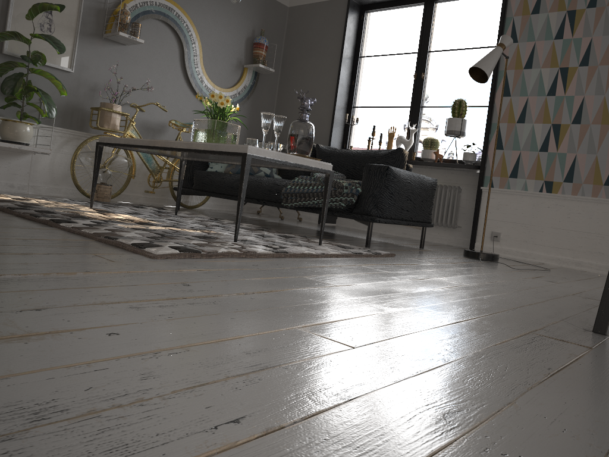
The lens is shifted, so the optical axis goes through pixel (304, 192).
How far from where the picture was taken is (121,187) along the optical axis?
5090 millimetres

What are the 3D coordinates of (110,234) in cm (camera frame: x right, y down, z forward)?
(-83, 18, 224)

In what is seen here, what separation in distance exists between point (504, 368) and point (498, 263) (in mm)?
2855

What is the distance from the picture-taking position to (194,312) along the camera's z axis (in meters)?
1.20

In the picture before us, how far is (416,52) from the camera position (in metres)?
5.66

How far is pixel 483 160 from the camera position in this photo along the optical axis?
4824mm

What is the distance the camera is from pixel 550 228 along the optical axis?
444 cm

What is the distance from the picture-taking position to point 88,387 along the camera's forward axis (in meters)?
0.71

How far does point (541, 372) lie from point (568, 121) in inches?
153

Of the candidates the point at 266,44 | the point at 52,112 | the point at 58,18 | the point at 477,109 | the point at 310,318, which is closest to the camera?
the point at 310,318

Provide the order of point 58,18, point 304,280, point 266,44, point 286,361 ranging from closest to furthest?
point 286,361, point 304,280, point 58,18, point 266,44

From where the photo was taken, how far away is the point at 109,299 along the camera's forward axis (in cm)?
120

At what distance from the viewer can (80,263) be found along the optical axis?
158 cm

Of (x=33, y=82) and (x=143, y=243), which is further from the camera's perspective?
(x=33, y=82)

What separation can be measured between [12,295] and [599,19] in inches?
187

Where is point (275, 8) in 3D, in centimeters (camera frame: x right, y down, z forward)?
(-35, -225, 645)

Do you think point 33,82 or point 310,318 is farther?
point 33,82

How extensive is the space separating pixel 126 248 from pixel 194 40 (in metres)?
4.00

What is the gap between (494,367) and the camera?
108cm

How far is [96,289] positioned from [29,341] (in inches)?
17.1

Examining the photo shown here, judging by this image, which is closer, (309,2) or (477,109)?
(309,2)

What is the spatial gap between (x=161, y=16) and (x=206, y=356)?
491 centimetres

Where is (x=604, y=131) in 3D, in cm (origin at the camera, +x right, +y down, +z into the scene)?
(243, -49, 425)
